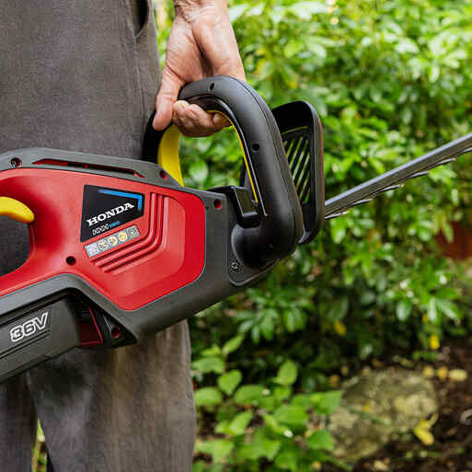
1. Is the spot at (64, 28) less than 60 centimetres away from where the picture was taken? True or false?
False
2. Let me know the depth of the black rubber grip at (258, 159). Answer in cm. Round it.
About 118 centimetres
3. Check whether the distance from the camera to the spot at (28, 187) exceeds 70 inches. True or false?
False
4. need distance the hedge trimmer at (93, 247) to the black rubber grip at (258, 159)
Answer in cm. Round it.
About 20 centimetres
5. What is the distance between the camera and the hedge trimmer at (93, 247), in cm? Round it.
About 117 centimetres
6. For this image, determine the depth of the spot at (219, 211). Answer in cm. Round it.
About 124 centimetres
